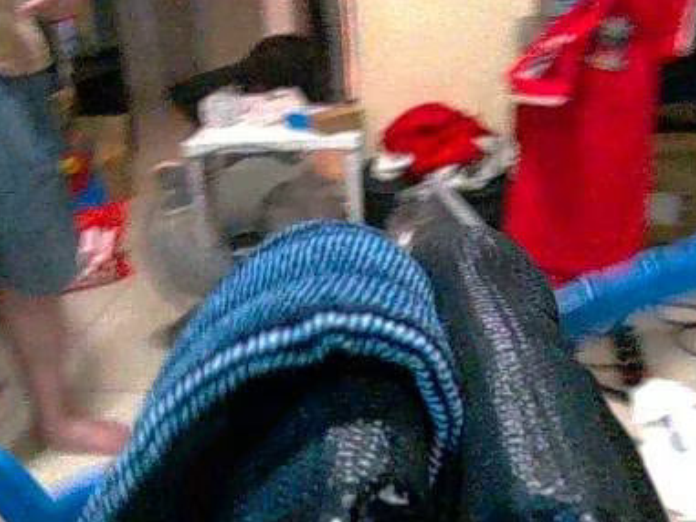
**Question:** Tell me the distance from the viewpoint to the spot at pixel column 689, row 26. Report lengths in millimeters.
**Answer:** 1040mm

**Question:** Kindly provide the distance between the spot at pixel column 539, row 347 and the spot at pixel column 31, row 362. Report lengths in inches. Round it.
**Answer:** 53in

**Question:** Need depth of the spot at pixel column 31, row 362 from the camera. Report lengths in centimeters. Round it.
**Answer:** 129cm

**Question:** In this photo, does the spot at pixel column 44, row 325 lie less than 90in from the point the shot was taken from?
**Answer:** yes

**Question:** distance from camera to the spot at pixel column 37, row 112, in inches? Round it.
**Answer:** 45in

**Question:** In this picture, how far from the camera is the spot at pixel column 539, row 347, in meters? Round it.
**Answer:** 0.07m

